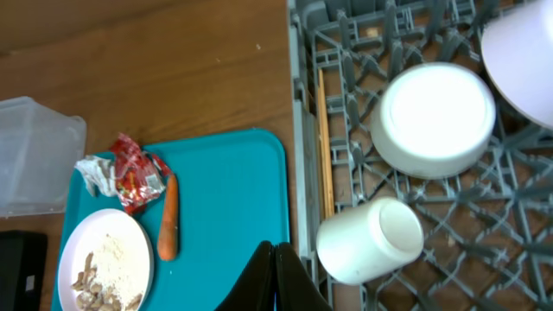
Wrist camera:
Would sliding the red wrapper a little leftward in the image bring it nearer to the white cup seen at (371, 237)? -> no
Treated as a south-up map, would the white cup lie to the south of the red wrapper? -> no
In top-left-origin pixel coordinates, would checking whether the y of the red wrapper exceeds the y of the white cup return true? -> no
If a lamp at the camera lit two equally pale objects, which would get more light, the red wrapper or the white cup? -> the white cup
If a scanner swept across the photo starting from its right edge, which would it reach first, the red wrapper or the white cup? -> the white cup
